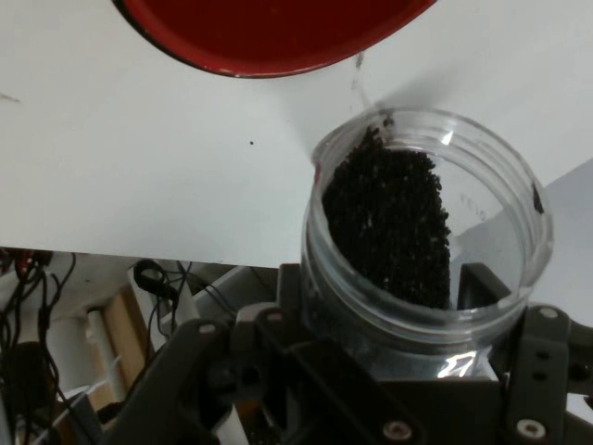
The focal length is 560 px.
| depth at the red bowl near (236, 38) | 21.8 cm. |
